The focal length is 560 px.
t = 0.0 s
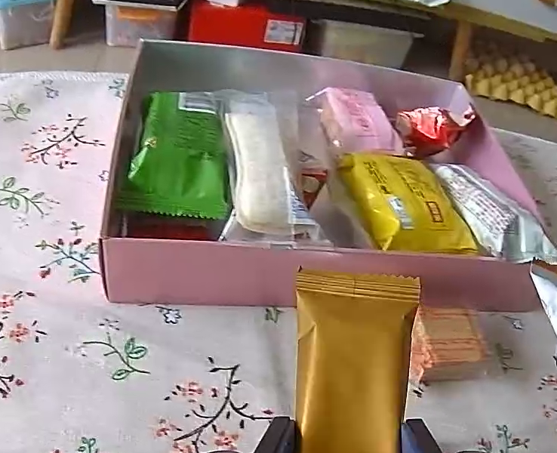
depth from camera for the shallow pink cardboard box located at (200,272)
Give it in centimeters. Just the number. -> 25.4
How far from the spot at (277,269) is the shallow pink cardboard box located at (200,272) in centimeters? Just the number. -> 3.5
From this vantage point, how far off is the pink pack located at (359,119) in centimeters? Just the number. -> 34.8
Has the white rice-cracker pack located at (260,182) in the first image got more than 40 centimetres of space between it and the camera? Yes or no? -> no
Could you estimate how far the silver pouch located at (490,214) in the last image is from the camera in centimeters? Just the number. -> 28.6
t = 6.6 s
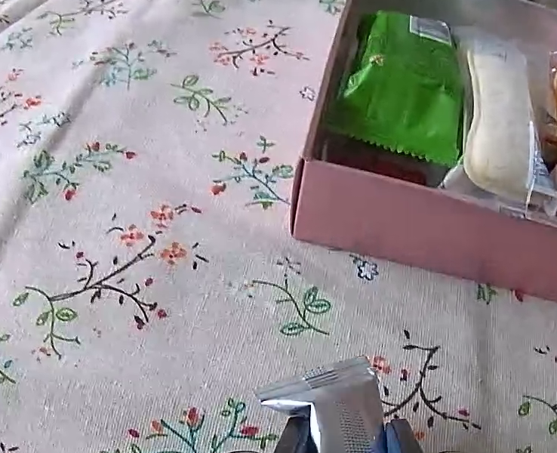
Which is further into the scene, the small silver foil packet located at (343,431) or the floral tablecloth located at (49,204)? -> floral tablecloth
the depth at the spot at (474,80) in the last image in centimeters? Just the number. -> 22.1
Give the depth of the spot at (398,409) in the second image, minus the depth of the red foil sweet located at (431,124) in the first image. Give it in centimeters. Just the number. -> -20.2
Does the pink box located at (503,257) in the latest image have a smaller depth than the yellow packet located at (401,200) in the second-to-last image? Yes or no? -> yes
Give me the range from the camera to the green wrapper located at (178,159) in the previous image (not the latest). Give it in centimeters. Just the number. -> 27.0
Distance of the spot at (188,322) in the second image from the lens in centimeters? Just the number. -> 19.6
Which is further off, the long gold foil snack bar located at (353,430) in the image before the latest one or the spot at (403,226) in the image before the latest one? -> spot at (403,226) in the image before the latest one
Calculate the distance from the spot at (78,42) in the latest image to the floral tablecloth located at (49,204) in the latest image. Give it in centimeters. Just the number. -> 12.3
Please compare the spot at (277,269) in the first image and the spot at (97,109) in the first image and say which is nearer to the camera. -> spot at (277,269) in the first image
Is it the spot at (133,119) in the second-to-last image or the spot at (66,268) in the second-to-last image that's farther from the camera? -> spot at (133,119) in the second-to-last image
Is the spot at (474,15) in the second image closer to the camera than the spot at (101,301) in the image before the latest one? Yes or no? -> no
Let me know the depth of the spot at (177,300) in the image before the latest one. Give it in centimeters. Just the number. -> 26.6
